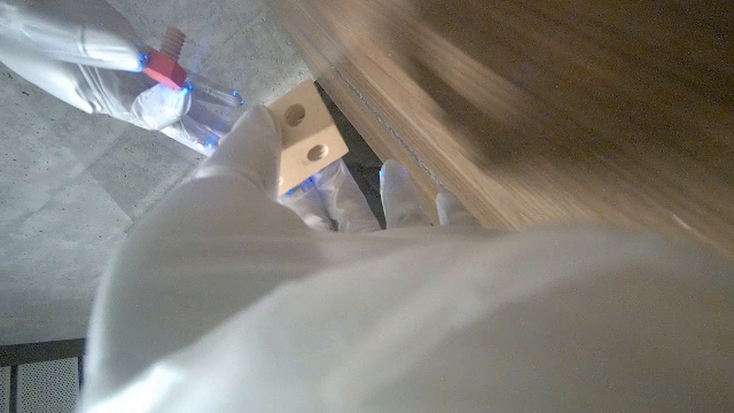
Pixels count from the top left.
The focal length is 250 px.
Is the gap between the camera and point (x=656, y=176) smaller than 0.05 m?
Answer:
no
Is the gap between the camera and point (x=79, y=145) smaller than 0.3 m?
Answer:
no
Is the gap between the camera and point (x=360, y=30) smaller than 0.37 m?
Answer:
yes
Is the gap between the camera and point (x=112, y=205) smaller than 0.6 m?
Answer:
no
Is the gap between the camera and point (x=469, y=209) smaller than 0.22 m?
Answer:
no
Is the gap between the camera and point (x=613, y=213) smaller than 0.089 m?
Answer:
no
